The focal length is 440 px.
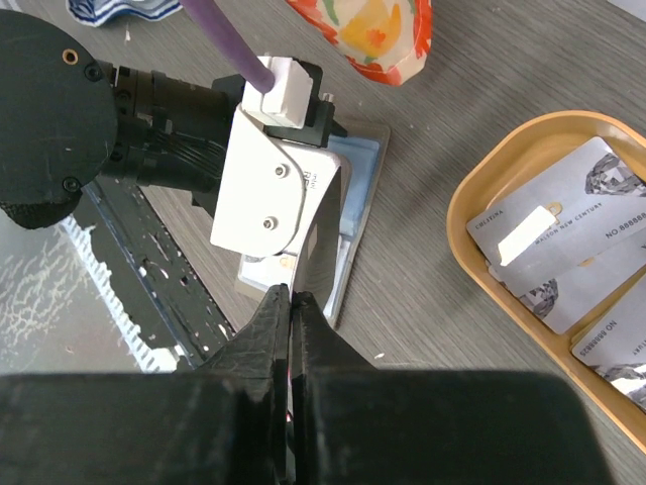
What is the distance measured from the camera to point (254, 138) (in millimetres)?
155

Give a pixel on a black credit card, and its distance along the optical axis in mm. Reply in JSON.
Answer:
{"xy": [322, 237], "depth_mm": 161}

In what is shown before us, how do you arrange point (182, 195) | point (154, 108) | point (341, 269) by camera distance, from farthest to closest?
point (182, 195)
point (341, 269)
point (154, 108)

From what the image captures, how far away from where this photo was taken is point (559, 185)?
25.2 centimetres

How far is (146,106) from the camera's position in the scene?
0.200 m

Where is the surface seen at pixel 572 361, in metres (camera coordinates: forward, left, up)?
(0.240, -0.135, -0.064)

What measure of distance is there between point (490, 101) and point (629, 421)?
193 millimetres

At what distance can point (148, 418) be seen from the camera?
31 millimetres

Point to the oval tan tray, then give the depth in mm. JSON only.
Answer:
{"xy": [474, 192], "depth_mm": 262}

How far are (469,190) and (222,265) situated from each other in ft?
0.749

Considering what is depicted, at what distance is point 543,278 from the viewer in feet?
0.838

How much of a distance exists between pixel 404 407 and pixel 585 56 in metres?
0.292

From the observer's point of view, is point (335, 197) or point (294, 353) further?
point (335, 197)

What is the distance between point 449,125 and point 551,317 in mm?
135

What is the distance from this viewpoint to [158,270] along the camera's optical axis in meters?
0.435

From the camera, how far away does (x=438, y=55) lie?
0.979ft

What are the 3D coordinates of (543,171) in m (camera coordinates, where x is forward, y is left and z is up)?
(0.259, -0.127, 0.041)

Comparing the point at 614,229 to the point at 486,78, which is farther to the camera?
the point at 486,78

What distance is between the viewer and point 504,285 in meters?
0.267
